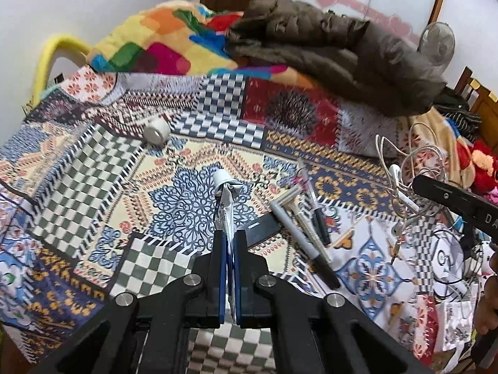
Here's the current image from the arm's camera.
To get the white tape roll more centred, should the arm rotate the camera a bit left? Yes.
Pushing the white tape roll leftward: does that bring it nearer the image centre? No.
